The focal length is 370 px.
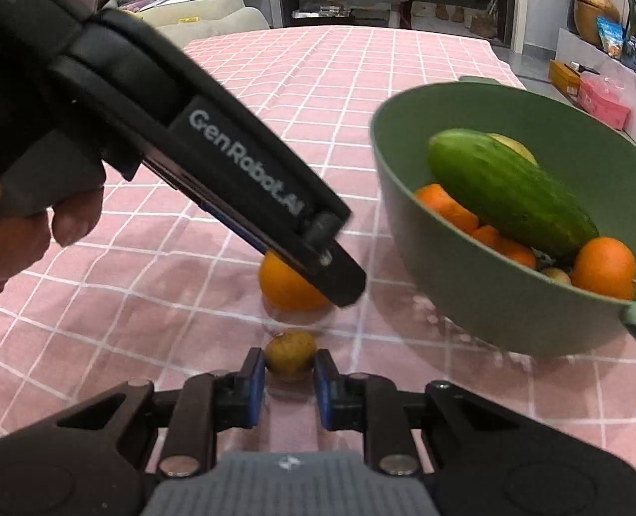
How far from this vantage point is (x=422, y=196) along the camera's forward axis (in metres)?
0.21

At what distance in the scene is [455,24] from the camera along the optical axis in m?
2.78

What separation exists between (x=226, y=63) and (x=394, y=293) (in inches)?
21.20

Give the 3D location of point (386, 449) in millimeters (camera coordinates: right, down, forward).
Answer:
(13, 35, 62)

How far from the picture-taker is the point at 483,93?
0.23 m

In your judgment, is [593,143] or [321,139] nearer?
[593,143]

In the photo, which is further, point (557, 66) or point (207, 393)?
point (557, 66)

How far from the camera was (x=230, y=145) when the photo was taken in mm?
87

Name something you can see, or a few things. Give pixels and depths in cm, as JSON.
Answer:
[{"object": "sofa", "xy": [206, 14], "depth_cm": 107.1}, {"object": "bowl", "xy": [486, 313], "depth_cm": 14.3}, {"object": "small brown kiwi", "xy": [290, 350], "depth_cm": 14.0}]

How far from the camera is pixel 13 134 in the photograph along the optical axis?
8.3 centimetres

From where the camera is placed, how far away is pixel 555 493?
0.04 metres

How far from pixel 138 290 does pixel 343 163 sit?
189 mm

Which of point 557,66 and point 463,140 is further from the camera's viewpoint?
point 557,66

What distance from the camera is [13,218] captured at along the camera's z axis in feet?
0.33

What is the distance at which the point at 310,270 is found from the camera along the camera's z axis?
0.11 meters

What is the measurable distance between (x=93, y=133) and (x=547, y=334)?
18.4 cm

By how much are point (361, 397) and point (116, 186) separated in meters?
0.31

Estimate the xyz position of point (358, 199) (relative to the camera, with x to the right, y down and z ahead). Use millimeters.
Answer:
(30, -42, 269)
